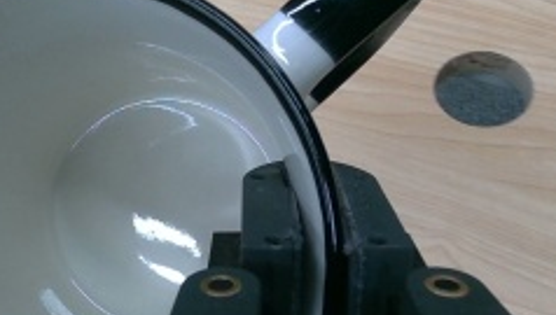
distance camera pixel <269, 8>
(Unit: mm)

Approx. 333 millimetres

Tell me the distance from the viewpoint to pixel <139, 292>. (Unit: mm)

Approx. 141 millimetres

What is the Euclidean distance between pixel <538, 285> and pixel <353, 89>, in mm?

Approx. 136 millimetres

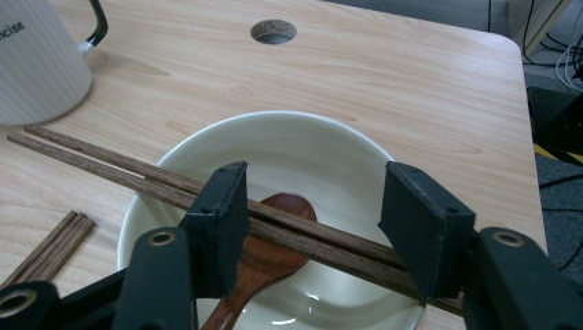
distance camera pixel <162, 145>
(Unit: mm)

Approx. 229 millimetres

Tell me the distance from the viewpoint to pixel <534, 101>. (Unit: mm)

Approx. 1101 millimetres

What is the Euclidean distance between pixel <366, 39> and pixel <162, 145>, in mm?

Approx. 230 millimetres

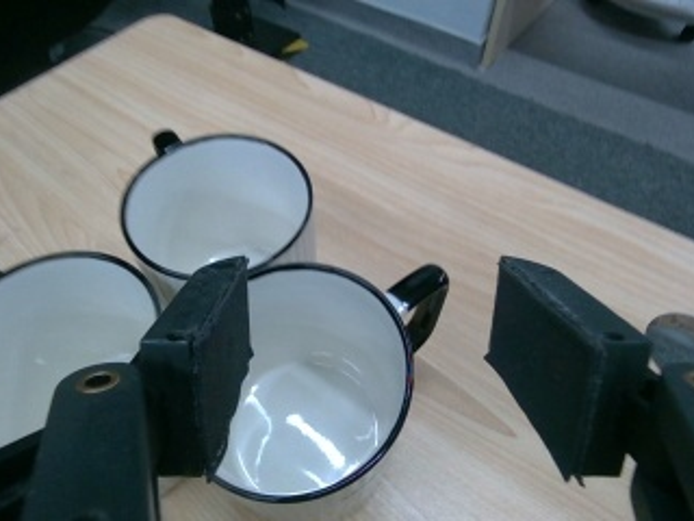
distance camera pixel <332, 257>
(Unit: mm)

Approx. 311 millimetres

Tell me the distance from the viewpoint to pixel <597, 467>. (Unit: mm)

Approx. 74 millimetres

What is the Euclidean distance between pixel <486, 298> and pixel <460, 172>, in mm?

Approx. 110 millimetres

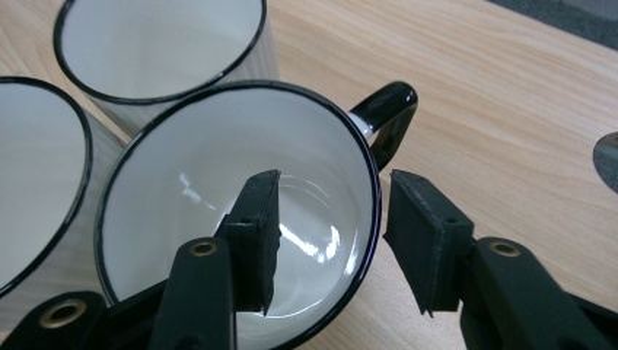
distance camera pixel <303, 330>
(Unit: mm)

Approx. 81 millimetres

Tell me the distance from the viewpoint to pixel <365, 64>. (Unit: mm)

Approx. 233 millimetres

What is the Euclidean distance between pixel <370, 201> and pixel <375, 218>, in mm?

Approx. 5 millimetres

